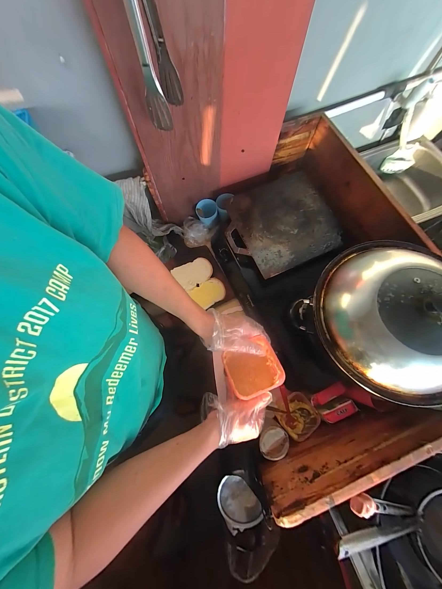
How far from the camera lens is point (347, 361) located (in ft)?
1.28

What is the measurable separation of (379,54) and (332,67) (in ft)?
0.55

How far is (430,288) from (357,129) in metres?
0.84

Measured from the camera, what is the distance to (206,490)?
118.4 cm

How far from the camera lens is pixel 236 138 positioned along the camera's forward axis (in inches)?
22.03

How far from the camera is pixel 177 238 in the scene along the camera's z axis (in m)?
0.77

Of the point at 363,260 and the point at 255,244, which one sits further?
the point at 255,244

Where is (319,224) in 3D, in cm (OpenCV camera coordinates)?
(29.6, -21.2, 61.0)

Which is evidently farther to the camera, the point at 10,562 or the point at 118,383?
the point at 118,383

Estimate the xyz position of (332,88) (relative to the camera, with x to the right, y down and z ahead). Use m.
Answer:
(0.355, -0.657, 0.646)

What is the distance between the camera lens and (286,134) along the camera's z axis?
2.007 feet

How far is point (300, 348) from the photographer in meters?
0.61

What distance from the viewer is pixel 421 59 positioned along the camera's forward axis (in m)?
0.66

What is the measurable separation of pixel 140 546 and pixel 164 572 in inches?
18.52

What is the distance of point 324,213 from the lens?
62.2 cm

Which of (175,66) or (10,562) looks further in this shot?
(175,66)

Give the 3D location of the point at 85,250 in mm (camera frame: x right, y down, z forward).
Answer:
(-161, -52, 241)

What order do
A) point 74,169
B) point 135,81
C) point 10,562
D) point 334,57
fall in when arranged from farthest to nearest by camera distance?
point 334,57 > point 135,81 > point 74,169 > point 10,562

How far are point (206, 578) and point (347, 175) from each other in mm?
1613

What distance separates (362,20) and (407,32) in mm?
193

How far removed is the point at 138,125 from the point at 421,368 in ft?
2.52

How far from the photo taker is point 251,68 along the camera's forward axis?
405mm

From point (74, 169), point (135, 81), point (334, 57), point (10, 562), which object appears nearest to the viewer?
point (10, 562)
